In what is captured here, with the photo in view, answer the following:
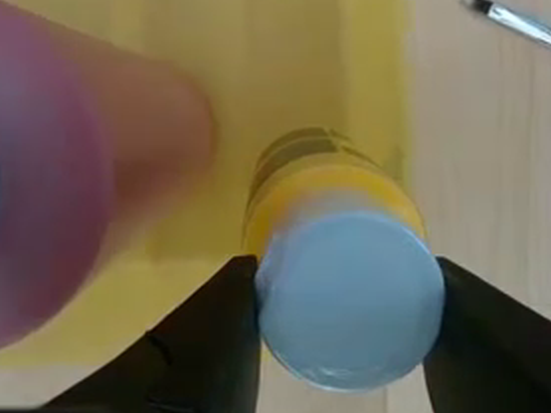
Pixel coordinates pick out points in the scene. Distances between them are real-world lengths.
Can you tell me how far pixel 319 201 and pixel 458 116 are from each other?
0.417 feet

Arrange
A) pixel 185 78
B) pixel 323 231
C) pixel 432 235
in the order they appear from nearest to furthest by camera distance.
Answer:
pixel 323 231 → pixel 185 78 → pixel 432 235

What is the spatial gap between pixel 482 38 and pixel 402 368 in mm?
149

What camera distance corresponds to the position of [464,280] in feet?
0.313

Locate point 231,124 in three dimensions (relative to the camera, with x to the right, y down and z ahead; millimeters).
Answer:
(-15, -28, 215)

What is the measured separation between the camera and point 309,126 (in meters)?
0.214

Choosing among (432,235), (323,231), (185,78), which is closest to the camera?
(323,231)

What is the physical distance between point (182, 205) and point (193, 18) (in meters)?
0.062

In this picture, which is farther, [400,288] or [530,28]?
[530,28]

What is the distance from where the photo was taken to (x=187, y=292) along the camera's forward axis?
0.735 ft

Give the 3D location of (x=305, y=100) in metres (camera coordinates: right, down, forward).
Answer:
(0.010, -0.036, 0.213)

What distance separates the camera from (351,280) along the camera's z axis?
0.092m

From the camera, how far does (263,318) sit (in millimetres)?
94

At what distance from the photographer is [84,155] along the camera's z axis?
0.075 metres

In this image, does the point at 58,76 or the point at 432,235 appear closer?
the point at 58,76

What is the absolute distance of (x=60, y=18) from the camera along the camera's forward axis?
0.210 m

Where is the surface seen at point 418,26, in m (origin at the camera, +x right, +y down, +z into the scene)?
(0.047, -0.060, 0.209)

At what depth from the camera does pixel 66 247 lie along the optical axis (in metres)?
0.075

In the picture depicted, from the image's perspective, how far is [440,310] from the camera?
3.60 inches

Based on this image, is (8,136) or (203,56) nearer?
(8,136)

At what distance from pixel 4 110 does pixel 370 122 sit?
0.157 meters

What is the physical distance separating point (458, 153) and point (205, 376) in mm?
169

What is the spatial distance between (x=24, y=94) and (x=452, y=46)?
0.551ft
